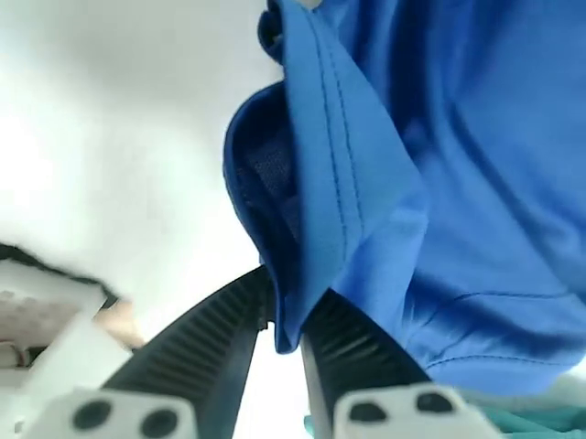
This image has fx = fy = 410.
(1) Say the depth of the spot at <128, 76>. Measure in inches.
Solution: Close to 6.5 inches.
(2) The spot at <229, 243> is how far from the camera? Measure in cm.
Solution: 19.8 centimeters.
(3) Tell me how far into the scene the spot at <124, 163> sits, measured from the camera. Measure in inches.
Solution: That's 7.2 inches.
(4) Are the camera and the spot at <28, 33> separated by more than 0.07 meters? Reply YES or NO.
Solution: YES.
